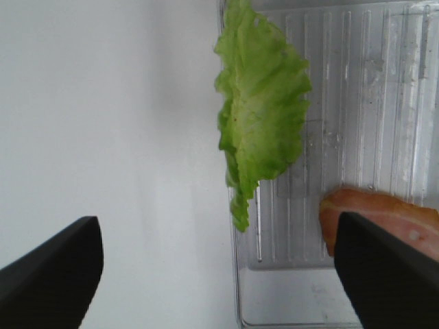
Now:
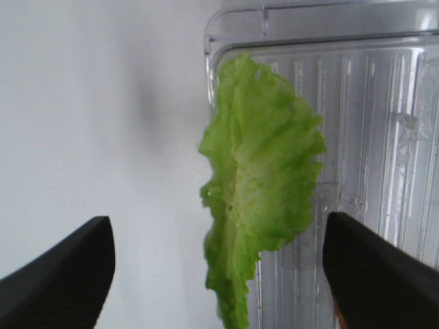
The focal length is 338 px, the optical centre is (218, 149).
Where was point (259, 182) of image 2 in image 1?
[257, 116]
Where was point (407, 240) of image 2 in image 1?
[382, 170]
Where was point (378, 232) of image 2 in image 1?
[356, 162]
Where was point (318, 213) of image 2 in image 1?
[306, 147]
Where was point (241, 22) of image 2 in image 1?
out of view
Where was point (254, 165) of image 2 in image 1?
[253, 100]
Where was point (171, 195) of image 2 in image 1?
[183, 135]
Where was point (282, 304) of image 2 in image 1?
[278, 230]
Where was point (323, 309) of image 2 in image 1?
[312, 233]
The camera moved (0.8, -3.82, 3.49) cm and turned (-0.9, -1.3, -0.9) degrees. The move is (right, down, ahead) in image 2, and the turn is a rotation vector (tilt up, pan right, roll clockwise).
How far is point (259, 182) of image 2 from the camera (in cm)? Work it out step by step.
Match in image 1: (257, 116)
Lens distortion: small
Without the rotation = (257, 116) rotated by (0.9, 1.3, 0.9) degrees = (265, 111)
Parallax in y = 111 - 182 = -71 px
Pixels from centre = 111 - 149 = -38 px
Depth = (focal length × move down - pixels from centre × move ahead) / parallax = (338 × (-3.82) - (-38) × 3.49) / (-71) = (-1291.16 - (-132.62)) / (-71) = -1158.54 / (-71) = 16.3 cm
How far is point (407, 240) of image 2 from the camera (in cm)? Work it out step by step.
Match in image 1: (382, 170)
Lens distortion: small
Without the rotation = (382, 170) rotated by (0.9, 1.3, 0.9) degrees = (391, 168)
Parallax in y = 168 - 240 = -72 px
Pixels from centre = 168 - 149 = 19 px
Depth = (focal length × move down - pixels from centre × move ahead) / parallax = (338 × (-3.82) - 19 × 3.49) / (-72) = (-1291.16 - 66.31) / (-72) = -1357.47 / (-72) = 18.9 cm
